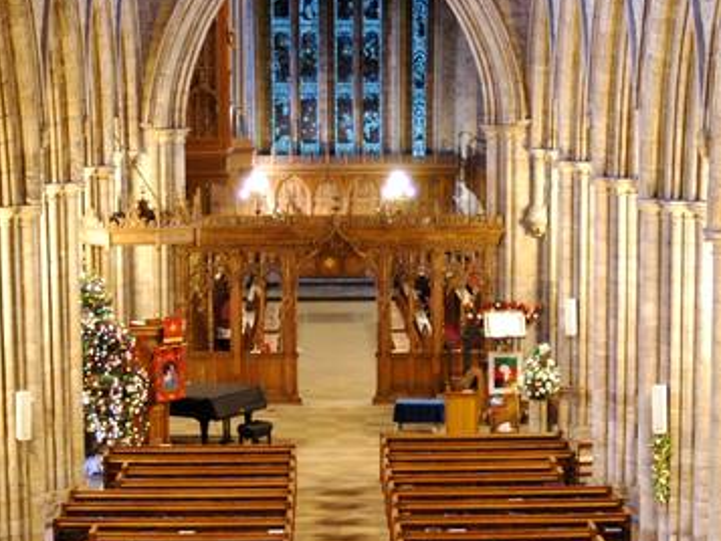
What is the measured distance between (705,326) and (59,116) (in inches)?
308

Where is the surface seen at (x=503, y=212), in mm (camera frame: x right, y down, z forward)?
(2090, -837, 25676)

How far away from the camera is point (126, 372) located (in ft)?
64.5

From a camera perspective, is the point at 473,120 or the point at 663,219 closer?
the point at 663,219

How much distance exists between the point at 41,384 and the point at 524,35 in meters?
11.0

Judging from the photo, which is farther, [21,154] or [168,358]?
[168,358]

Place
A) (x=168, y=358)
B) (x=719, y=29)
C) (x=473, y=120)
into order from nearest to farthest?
(x=719, y=29)
(x=168, y=358)
(x=473, y=120)

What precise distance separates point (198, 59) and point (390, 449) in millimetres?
12198

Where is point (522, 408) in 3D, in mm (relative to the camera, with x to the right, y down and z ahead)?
(2182, 1868, 23710)

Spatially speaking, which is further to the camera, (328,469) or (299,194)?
(299,194)

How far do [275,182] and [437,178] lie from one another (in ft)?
10.5

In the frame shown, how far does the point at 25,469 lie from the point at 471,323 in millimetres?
9877

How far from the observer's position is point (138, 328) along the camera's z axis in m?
21.5

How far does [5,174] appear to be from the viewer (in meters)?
16.1

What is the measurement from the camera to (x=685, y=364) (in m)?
15.8

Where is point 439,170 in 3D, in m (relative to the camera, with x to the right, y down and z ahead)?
(1.56, -1.97, 34.85)

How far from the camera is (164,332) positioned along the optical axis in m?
20.7

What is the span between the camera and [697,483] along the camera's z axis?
1549 centimetres

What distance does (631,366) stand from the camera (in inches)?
726

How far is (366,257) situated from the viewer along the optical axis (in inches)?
975

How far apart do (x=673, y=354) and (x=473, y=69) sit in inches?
748

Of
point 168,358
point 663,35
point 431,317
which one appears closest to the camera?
point 663,35

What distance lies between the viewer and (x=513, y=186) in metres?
25.4
